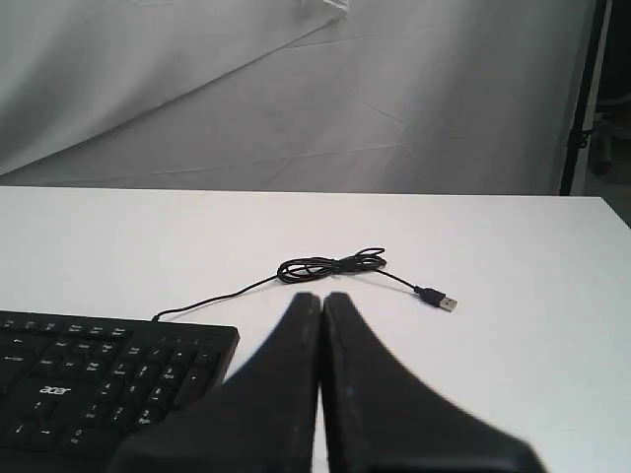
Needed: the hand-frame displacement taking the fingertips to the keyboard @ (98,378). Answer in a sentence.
I'd say 15.3 cm left, 15.7 cm down and 18.7 cm forward.
